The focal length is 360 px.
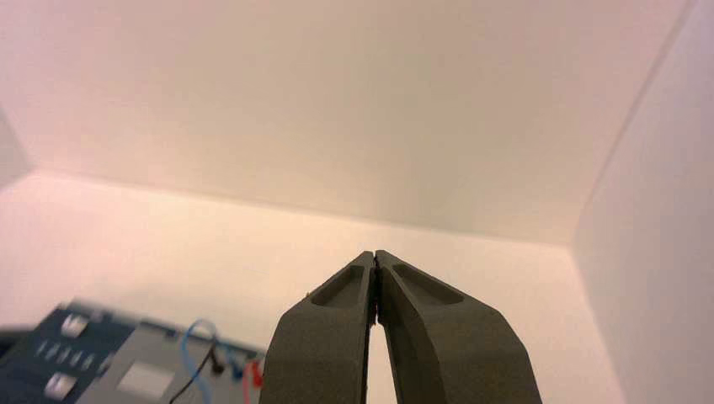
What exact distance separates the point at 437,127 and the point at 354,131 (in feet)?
0.432

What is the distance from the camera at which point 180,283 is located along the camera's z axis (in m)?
0.554

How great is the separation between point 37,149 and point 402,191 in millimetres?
766

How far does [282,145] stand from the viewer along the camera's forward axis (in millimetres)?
623

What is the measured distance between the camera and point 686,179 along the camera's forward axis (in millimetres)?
399

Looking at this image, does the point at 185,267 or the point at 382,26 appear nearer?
the point at 382,26

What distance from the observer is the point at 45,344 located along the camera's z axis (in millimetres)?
379

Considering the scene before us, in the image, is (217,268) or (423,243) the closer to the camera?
(217,268)

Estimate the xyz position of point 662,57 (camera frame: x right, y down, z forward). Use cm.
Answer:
(39.2, -18.5, 44.8)

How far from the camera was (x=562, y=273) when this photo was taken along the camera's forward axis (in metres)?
0.589

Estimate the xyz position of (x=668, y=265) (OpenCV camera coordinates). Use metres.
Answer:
(0.368, 0.072, 0.413)

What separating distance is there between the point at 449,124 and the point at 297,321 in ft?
1.689

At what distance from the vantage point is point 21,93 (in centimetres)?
67.1

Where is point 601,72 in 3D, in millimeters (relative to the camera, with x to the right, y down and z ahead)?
(331, -174, 470)

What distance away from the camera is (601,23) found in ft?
1.442

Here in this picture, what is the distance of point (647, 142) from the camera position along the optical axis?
18.22 inches

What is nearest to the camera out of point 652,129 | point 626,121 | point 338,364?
point 338,364

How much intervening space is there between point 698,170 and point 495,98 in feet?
0.790

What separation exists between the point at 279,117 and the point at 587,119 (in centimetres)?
46.5

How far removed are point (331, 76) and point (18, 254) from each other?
59.7 cm

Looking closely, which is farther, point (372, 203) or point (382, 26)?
point (372, 203)

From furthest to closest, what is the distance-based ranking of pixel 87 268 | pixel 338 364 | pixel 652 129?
pixel 87 268, pixel 652 129, pixel 338 364

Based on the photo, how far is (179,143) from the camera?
664 millimetres
